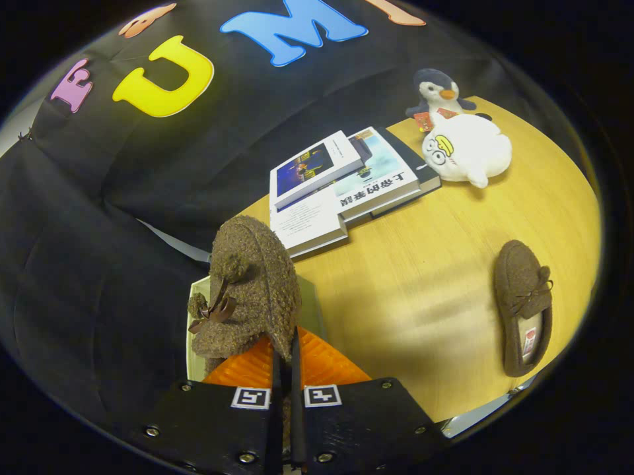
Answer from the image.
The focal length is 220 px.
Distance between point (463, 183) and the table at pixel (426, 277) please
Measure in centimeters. 22.8 cm
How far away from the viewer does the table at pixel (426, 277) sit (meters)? 0.320 m
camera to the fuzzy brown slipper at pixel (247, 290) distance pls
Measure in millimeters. 126 mm
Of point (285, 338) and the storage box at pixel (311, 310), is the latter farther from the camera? yes
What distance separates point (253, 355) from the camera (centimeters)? 9.5 cm
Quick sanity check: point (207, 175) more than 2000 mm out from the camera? no
